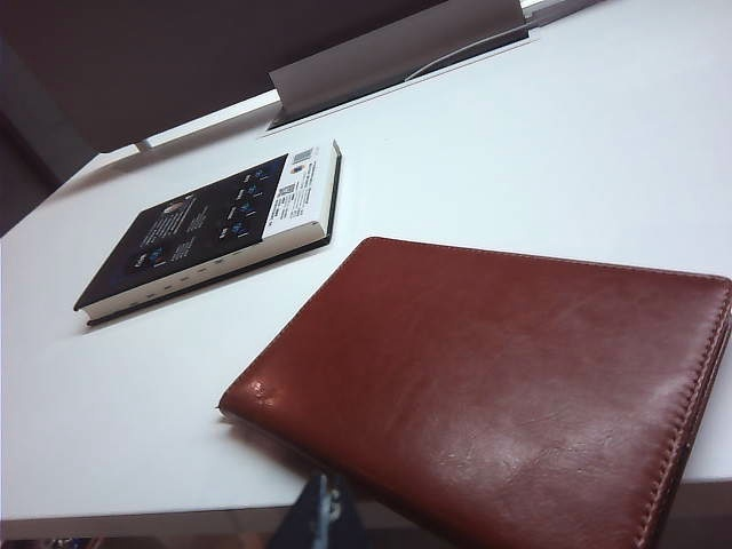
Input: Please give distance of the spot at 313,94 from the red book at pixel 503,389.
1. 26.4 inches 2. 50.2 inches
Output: 1.
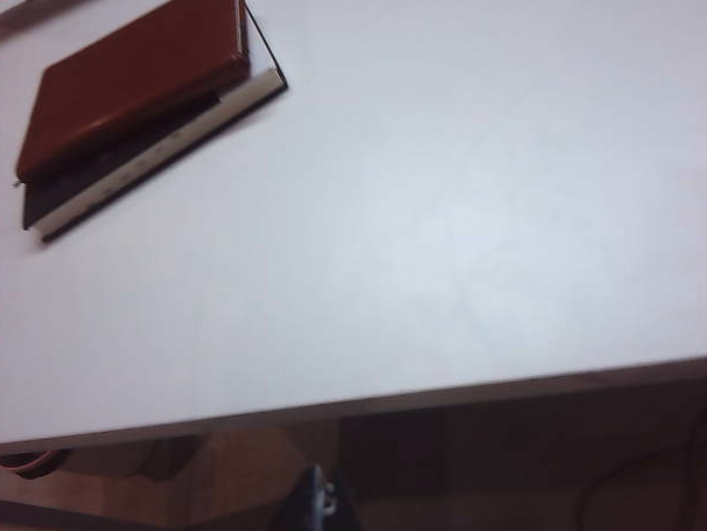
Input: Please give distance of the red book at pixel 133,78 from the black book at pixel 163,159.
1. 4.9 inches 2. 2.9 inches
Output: 2.
